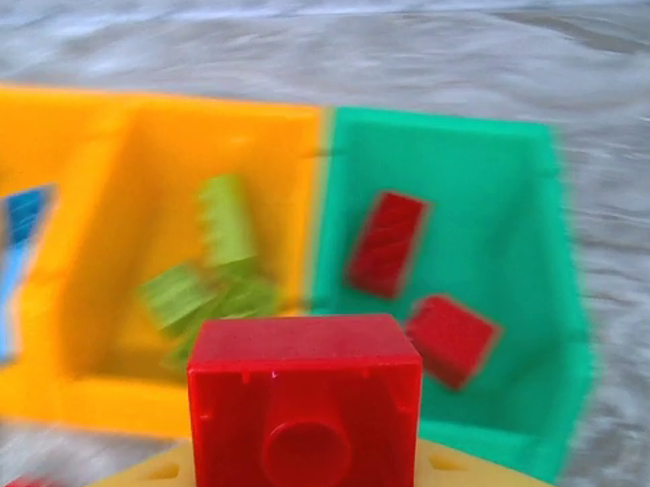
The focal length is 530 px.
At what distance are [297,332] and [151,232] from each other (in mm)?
282

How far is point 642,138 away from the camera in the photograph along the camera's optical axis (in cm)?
39.7

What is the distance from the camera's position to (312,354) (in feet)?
0.201

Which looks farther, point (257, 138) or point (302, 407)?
point (257, 138)

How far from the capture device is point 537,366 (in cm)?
24.8

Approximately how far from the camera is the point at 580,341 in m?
0.225

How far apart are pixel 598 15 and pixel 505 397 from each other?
37.4cm

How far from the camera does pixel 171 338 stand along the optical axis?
294 mm

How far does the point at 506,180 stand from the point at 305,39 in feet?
0.767

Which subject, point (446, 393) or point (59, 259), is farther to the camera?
point (446, 393)

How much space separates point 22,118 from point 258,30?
0.222m

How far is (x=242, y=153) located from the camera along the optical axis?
31.8cm

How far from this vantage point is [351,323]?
7.2 cm

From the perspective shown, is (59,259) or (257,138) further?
(257,138)

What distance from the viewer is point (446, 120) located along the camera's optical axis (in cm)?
29.3

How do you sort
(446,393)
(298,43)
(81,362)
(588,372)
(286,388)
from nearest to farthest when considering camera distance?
(286,388)
(588,372)
(81,362)
(446,393)
(298,43)

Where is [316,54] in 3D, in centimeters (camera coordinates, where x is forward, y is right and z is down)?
(44.1, -0.8, -15.6)

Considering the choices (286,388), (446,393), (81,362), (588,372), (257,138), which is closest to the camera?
(286,388)

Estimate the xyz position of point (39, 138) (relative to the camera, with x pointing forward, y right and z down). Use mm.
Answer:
(321, -178, -66)

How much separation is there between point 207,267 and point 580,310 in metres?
0.205

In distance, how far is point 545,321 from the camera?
9.73 inches

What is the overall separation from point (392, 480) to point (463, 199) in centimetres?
27.6

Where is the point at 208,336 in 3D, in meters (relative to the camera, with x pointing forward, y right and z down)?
(0.068, -0.015, 0.012)
